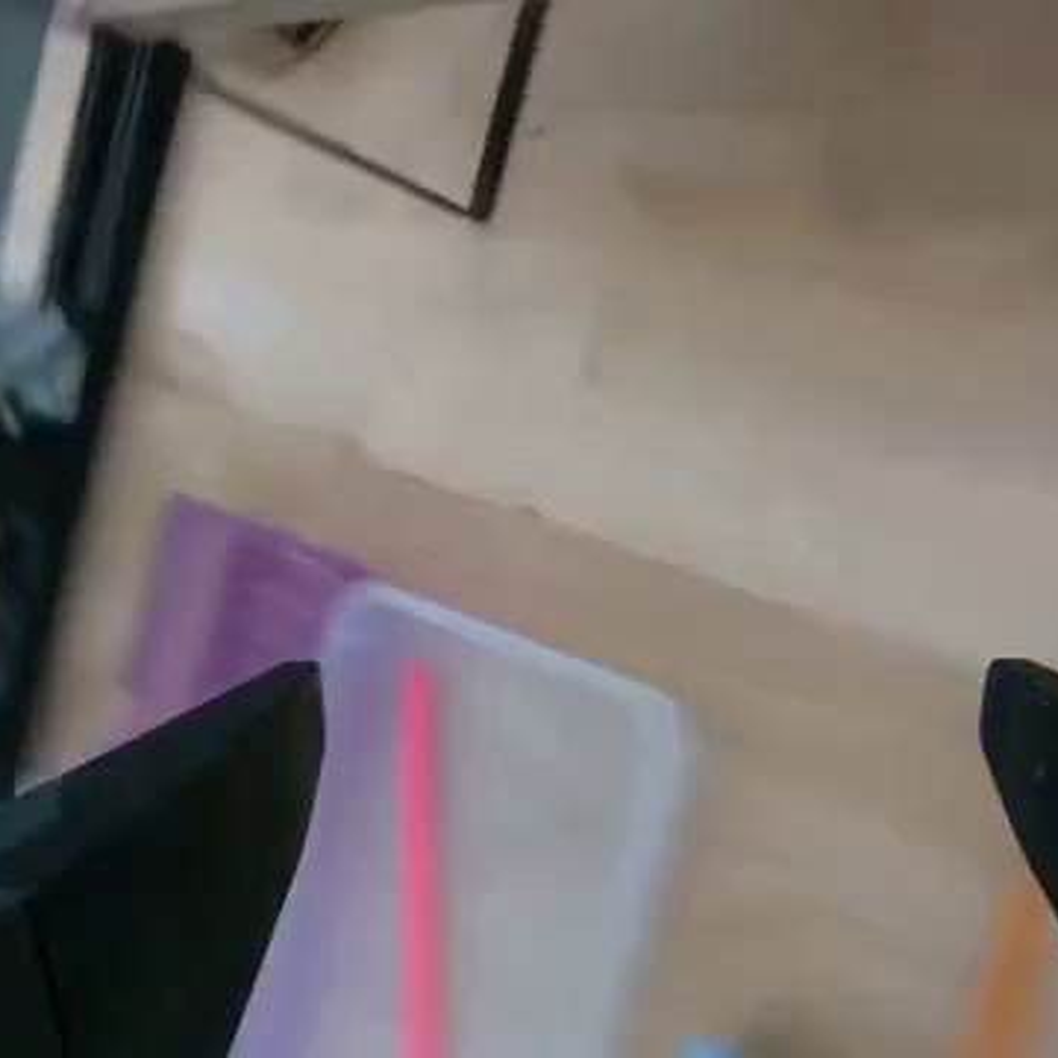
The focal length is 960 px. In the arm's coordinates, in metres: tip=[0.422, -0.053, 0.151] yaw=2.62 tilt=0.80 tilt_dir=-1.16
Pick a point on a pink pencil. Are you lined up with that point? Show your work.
Pink pencil: pixel (421, 1000)
Going straight down, the gripper lands at: (1020, 656)
Gap right in the picture ≈ -0.194 m
Gap up in the picture ≈ -0.124 m
Picture right, in the arm's axes = (cos(yaw), sin(yaw)) = (cos(2.62), sin(2.62)) = (-0.867, 0.498)
Picture up, in the arm's axes = (-sin(yaw), cos(yaw)) = (-0.498, -0.867)
Move = gap right × picture right + gap up × picture up = -0.194 × (-0.867, 0.498) + (-0.124) × (-0.498, -0.867) = (0.230, 0.011) m
Target = tip + move = (0.422, -0.053) + (0.230, 0.011) = (0.652, -0.042) m
Distance to move = √(0.230² + 0.011²) = 0.230 m
Lined up (within 0.02 m)? 0.230 ≥ 0.02, so no
